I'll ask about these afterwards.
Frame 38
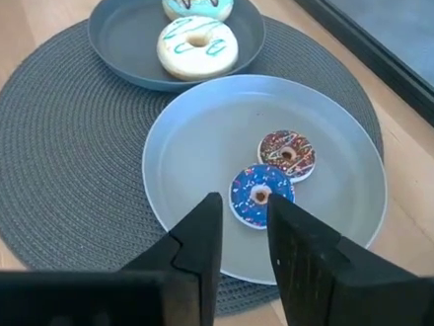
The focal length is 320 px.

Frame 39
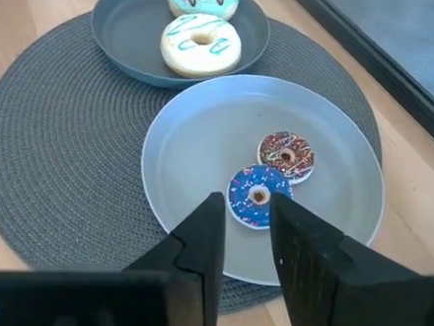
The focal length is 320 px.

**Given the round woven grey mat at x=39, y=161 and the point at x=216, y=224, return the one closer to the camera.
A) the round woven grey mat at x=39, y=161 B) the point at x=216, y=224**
B) the point at x=216, y=224

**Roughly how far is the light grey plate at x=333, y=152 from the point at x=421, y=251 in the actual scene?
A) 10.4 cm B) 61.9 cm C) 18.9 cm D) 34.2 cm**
A) 10.4 cm

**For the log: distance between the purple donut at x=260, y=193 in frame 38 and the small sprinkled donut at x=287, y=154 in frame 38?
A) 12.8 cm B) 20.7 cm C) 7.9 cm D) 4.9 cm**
D) 4.9 cm

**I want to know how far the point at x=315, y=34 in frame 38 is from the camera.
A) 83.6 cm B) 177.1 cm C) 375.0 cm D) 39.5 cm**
D) 39.5 cm

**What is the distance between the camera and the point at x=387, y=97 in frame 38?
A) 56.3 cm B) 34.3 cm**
B) 34.3 cm

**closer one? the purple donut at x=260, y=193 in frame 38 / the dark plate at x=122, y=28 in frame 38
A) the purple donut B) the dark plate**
A) the purple donut

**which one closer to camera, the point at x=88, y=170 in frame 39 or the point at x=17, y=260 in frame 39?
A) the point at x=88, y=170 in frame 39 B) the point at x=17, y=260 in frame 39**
B) the point at x=17, y=260 in frame 39

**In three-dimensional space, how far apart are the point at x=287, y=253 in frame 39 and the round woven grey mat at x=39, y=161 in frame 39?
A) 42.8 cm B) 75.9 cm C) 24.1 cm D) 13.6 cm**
C) 24.1 cm

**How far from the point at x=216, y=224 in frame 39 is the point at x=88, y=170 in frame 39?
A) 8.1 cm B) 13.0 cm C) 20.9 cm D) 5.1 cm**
C) 20.9 cm

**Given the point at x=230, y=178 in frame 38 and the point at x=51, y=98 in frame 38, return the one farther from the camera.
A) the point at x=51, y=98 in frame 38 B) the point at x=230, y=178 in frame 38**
A) the point at x=51, y=98 in frame 38

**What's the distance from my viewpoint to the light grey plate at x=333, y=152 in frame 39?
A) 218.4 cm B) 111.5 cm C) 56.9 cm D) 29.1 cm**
D) 29.1 cm

